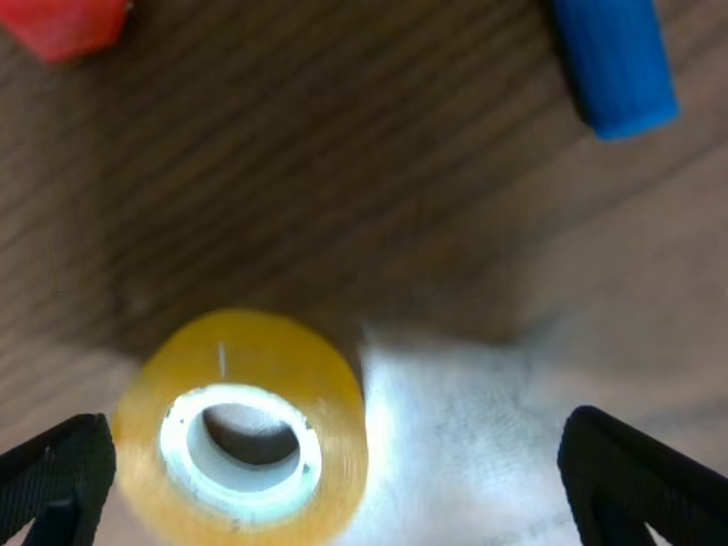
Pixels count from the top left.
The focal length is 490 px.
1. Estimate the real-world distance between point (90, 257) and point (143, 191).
2.0 cm
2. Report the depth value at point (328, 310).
11.4 cm
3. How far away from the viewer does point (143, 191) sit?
10.6 cm
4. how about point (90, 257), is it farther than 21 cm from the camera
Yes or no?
no
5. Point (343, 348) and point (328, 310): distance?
1.0 cm
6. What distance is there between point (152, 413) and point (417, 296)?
6.4 cm
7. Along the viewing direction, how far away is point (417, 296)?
11.4 cm
